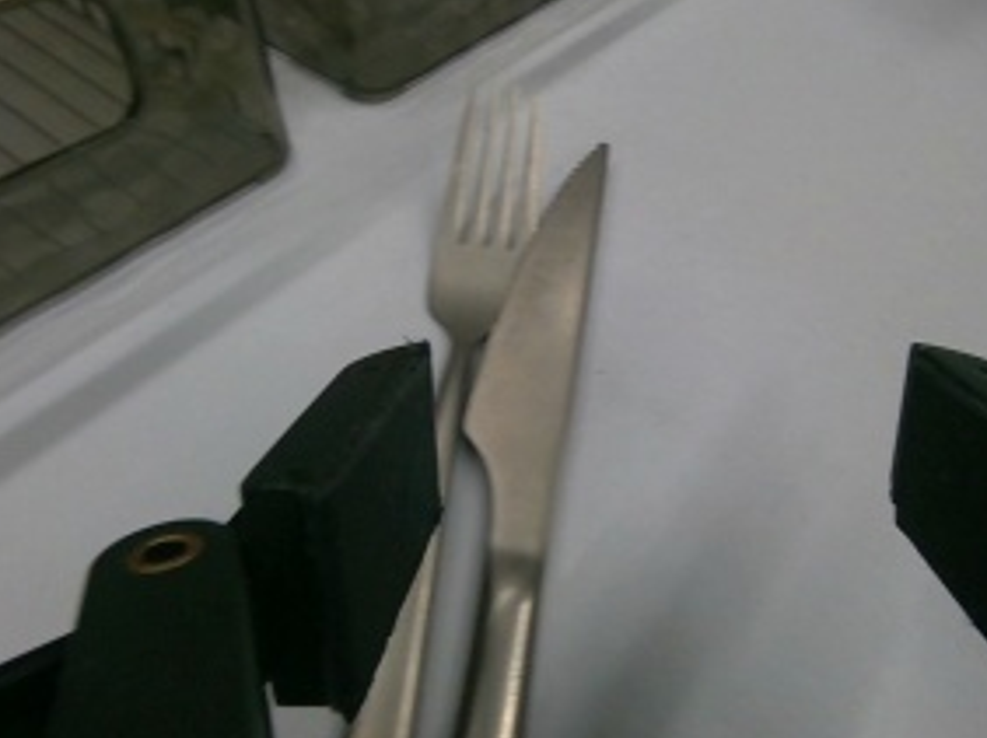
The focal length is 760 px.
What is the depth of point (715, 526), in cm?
15.2
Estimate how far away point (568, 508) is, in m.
0.151
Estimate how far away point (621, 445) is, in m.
0.161
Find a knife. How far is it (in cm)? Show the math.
Pixel: (516, 417)
Opposite edges: (472, 445), (559, 458)
Span in pixels = √((559 - 472)² + (458 - 445)²) = 88 px
Actual span ≈ 1.8 cm
Distance from the camera = focal length × actual span / span in pixels = 760 × 1.8 / 88 = 15.5 cm
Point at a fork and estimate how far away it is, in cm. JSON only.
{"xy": [491, 215], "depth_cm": 19.5}
